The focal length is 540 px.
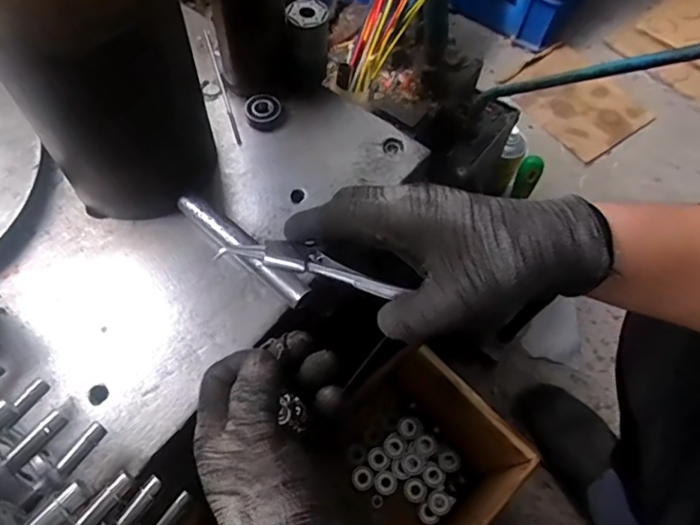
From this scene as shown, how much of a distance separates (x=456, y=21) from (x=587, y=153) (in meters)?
0.409

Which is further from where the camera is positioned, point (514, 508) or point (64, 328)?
point (514, 508)

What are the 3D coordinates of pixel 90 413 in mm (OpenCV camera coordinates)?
(-185, 108, 376)

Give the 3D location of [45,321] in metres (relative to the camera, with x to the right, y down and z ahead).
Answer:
(-0.239, 0.046, 0.411)

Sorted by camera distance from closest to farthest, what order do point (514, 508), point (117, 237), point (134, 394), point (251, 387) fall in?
point (251, 387), point (134, 394), point (117, 237), point (514, 508)

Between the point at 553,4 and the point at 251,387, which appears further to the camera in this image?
the point at 553,4

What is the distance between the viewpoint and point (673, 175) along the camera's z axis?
106.9 centimetres

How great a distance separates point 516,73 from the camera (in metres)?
1.195

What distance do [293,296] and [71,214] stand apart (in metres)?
0.213

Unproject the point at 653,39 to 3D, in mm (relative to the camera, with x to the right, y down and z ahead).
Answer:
(672, -496, 1264)

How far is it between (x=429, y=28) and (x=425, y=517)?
613 millimetres

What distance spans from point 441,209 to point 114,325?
266 mm

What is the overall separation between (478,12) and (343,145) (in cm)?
94.6

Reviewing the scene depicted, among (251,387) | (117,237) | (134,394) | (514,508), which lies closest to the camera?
(251,387)

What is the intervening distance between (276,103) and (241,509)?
368 mm

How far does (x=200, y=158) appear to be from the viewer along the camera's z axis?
47.3cm

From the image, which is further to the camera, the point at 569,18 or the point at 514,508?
the point at 569,18

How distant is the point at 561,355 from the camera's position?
0.888 meters

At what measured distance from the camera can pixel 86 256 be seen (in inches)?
17.27

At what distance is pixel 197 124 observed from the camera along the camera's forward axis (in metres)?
0.460

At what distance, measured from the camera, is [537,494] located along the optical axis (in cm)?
78.8

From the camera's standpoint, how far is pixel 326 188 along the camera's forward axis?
480 millimetres

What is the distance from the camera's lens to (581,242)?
306 mm
